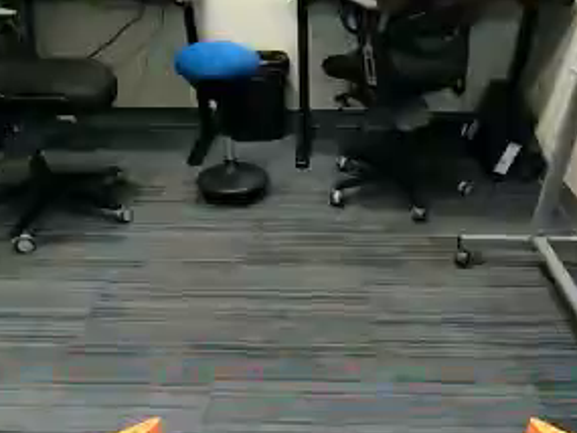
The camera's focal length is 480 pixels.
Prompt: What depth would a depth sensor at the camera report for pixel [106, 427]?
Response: 1.17 m

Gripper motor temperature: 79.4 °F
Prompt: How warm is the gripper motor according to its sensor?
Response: The gripper motor is at 79.4 °F.

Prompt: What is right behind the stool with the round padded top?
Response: A black bin stands right behind the stool.

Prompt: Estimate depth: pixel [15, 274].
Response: 1.78 m

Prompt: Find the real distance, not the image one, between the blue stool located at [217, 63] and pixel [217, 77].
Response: 0.05 m

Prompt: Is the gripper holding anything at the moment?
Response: No, nothing

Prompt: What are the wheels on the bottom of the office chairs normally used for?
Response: They let a person roll the chair around on the floor easily.

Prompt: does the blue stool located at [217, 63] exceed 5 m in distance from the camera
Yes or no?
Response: no

